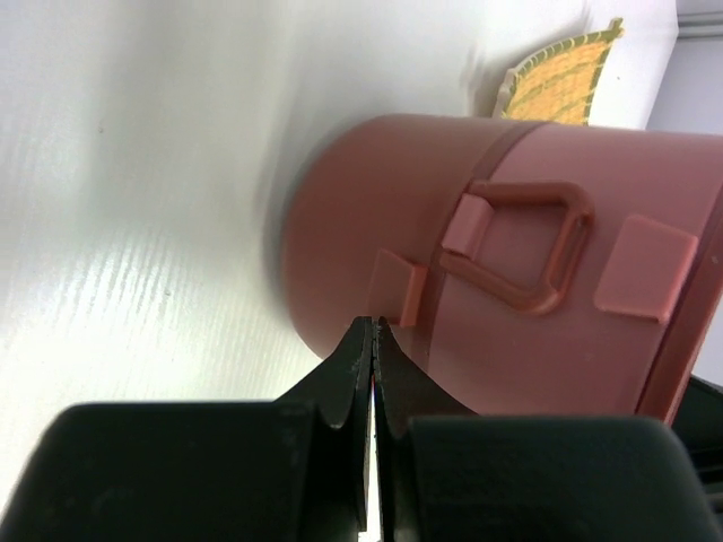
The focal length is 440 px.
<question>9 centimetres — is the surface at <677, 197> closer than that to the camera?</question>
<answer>no</answer>
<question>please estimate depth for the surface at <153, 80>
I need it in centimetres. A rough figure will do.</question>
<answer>15 centimetres.</answer>
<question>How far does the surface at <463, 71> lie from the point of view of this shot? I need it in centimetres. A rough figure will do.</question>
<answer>It's 29 centimetres away.</answer>
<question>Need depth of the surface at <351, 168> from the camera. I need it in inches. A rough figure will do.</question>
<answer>Maybe 7 inches.</answer>
